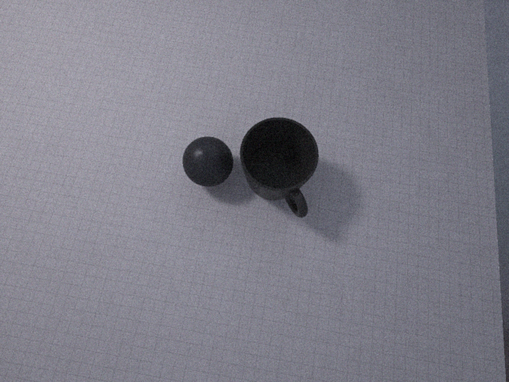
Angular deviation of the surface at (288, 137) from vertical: 4°
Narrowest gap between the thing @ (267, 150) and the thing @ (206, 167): 11 millimeters
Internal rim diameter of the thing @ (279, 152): 73 millimeters
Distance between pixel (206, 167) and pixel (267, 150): 89 millimeters
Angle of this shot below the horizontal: 76°
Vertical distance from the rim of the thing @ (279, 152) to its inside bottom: 60 millimeters
